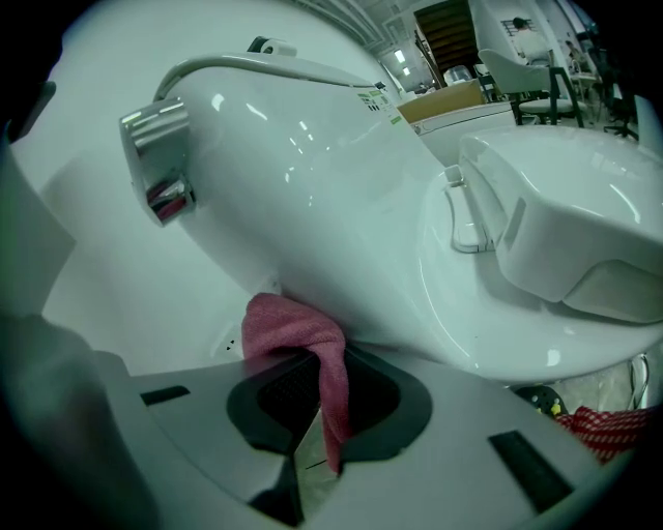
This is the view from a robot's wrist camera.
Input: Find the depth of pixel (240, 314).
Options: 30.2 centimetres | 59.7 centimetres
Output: 30.2 centimetres
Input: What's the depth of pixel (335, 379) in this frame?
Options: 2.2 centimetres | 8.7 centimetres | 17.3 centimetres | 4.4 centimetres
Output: 8.7 centimetres
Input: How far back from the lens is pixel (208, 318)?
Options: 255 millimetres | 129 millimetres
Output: 255 millimetres
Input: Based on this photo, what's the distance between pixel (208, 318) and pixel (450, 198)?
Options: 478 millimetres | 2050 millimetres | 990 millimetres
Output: 478 millimetres
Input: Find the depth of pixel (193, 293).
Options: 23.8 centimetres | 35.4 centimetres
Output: 23.8 centimetres
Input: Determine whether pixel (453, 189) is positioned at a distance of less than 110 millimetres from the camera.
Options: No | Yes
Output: No
